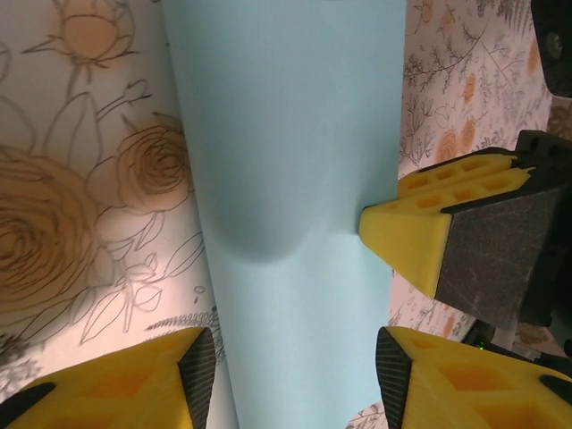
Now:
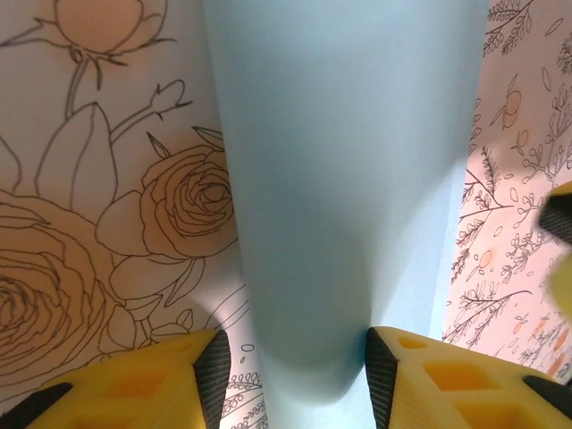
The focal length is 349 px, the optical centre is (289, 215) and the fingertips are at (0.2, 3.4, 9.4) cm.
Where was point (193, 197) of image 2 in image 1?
[154, 164]
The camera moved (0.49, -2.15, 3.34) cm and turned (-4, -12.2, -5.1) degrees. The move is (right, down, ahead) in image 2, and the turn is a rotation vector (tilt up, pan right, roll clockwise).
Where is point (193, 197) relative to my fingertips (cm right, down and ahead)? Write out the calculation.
In image 1: (154, 164)
Lens distortion: small
Without the rotation = (154, 164) rotated by (4, 12.2, 5.1) degrees = (239, 134)
Shift in y = 134 - 197 = -63 px
Pixels from centre = 134 - 215 = -81 px
Depth = (focal length * move down - pixels from centre * move ahead) / shift = (349 * (-2.15) - (-81) * 3.34) / (-63) = (-750.35 - (-270.54)) / (-63) = -479.81 / (-63) = 7.6 cm
Right of the camera = (x - centre x) * depth / focal length = (193 - 289) * 7.6 / 349 = -2.1 cm
Down from the camera = (y - centre y) * depth / focal length = (197 - 215) * 7.6 / 349 = -0.4 cm
From the fingertips = (right, down, depth) - fingertips = (-2.1, -0.4, 7.6) - (0.2, 3.4, 9.4) = (-2.3, -3.8, -1.8) cm
Between the fingers? no
